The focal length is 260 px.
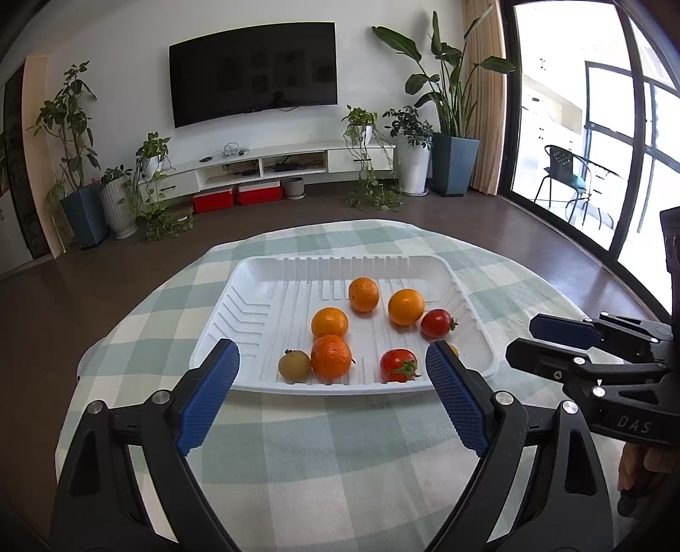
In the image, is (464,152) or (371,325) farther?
(464,152)

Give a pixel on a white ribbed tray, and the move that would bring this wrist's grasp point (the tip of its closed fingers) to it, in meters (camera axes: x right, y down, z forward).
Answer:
(255, 272), offset (-0.101, -0.035, 0.210)

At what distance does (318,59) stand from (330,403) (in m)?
2.236

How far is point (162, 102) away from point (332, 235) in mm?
2142

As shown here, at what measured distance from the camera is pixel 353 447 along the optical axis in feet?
0.547

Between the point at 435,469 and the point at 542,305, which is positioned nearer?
the point at 435,469

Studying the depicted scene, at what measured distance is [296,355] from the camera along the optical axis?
0.702 ft

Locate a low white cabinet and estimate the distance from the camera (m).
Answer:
[272, 164], 1.959 m

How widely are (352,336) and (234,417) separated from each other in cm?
14.2

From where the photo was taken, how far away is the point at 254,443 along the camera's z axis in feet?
0.551

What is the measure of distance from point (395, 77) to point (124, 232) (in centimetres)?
264.0

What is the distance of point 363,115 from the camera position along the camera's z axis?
1703 millimetres

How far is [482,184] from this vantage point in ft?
7.101

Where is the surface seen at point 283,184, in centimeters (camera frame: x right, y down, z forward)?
(-39.1, -70.3, 200.9)

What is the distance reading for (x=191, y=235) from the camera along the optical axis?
63.22 inches

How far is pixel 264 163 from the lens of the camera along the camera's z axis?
6.341 ft

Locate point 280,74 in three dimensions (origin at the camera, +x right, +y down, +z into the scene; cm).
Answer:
(-39.9, -152.5, 158.0)

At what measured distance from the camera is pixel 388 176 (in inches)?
79.50

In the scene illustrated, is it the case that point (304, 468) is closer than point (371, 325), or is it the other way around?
point (304, 468)

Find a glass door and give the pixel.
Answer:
[595, 140]

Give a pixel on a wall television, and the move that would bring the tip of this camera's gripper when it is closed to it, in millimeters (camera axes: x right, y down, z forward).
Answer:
(253, 72), offset (-601, -1566, 1388)
